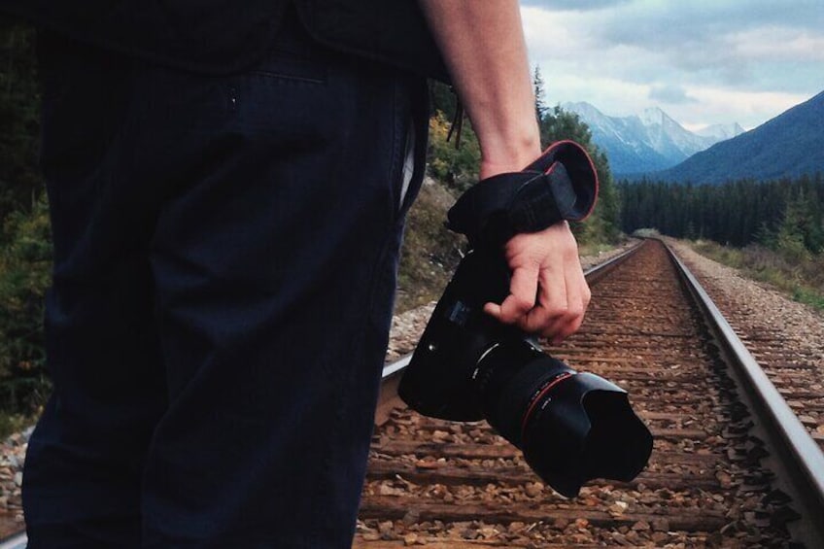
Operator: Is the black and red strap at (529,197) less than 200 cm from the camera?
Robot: Yes
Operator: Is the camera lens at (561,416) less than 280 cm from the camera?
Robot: Yes
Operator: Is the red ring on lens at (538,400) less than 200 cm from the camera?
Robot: Yes
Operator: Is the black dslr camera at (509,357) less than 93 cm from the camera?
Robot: No
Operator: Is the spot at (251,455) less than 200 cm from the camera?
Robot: Yes
